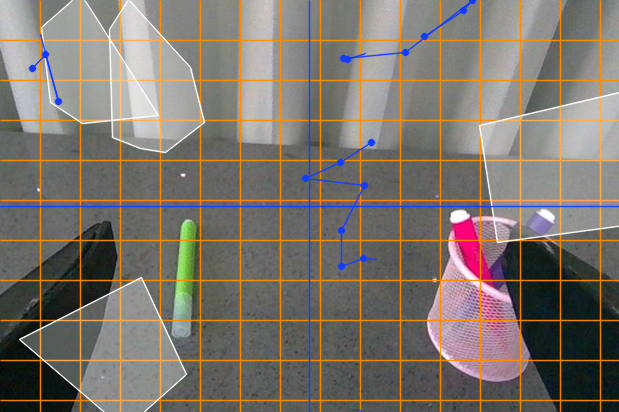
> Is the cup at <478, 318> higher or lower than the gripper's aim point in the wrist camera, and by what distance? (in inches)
8.8in down
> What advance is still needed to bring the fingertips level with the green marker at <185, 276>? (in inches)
9.8in
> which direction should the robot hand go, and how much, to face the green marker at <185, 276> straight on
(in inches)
3.1in left; 10.3in down
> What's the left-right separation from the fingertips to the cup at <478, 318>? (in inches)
6.0in right
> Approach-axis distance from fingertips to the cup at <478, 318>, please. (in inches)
6.5in
